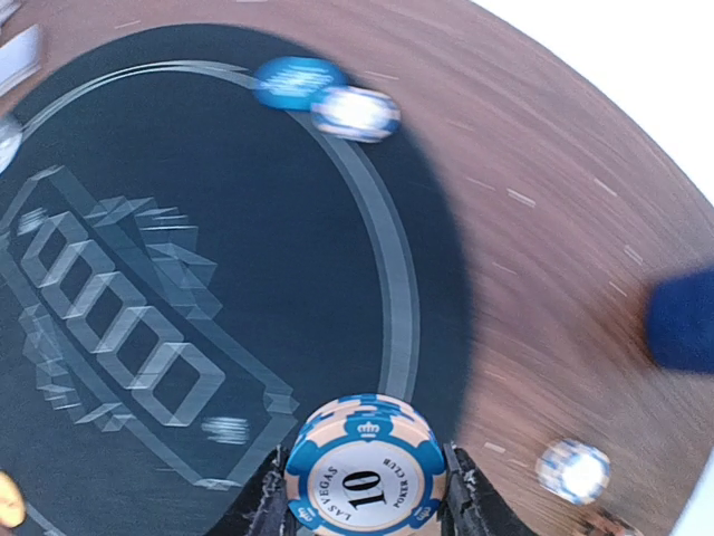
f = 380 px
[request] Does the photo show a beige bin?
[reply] Nope.
[request] What's the length of the vector from the blue-and-peach poker chip at x=366, y=463 to the spot at x=97, y=385? [cm] Answer in a sentence. Not visible? Then just say "null".
[reply] Going straight from the blue-and-peach poker chip at x=366, y=463 to the spot at x=97, y=385 covers 21.9 cm.
[request] What's the range from the camera to the spot at x=512, y=221? [cm] Answer in a sentence.
[reply] The estimated depth of the spot at x=512, y=221 from the camera is 24.6 cm.
[request] Quick one: depth of the spot at x=254, y=289? [cm] Answer in a sentence.
[reply] Along the camera's viewing axis, the spot at x=254, y=289 is 22.3 cm out.
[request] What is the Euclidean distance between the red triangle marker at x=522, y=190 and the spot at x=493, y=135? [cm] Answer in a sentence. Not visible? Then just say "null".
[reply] null
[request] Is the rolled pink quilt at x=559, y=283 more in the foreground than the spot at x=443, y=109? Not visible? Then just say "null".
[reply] null
